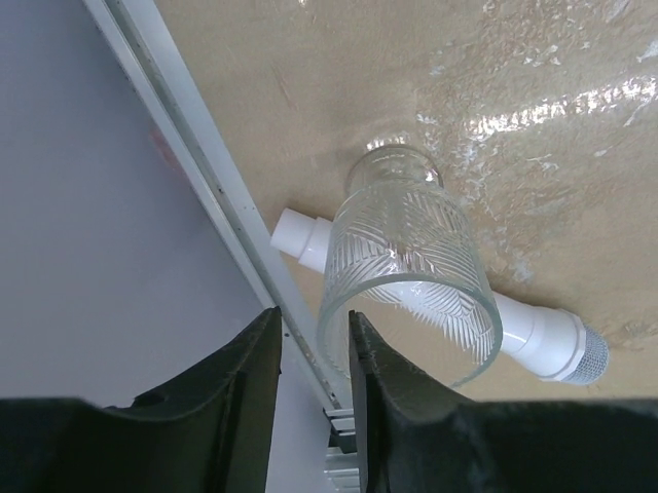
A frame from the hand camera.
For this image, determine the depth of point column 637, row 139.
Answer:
The depth is 206 mm.
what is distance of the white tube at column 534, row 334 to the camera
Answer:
Around 249 mm.
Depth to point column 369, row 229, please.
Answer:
About 155 mm.
